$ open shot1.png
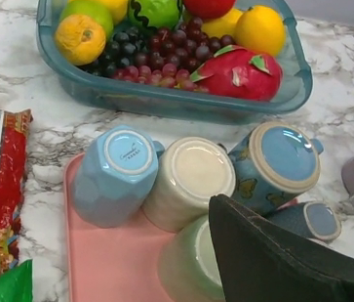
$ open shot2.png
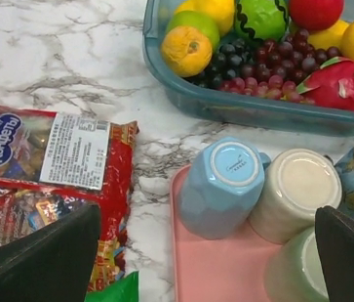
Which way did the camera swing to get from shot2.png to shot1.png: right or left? right
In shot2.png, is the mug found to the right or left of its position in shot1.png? right
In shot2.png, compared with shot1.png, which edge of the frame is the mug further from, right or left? left
